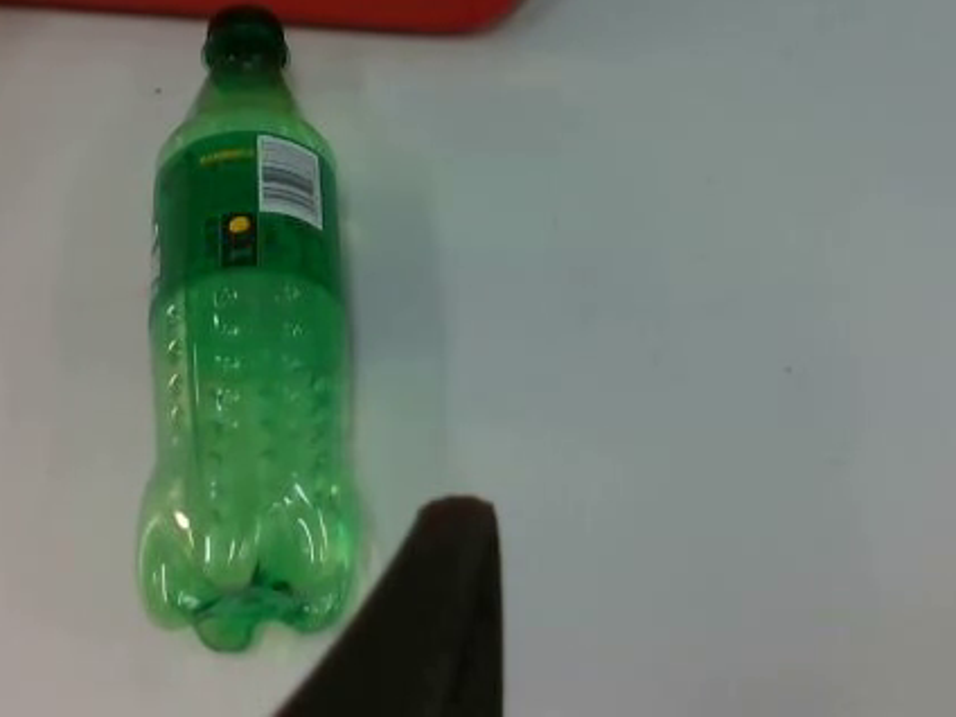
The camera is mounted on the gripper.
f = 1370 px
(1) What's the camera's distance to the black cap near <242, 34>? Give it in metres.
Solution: 0.516 metres
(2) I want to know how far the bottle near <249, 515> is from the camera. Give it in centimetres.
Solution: 38.7 centimetres
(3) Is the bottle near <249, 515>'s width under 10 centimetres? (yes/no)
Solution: Yes
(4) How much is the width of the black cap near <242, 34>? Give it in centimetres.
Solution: 2.8 centimetres
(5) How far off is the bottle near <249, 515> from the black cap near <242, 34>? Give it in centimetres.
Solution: 20.2 centimetres
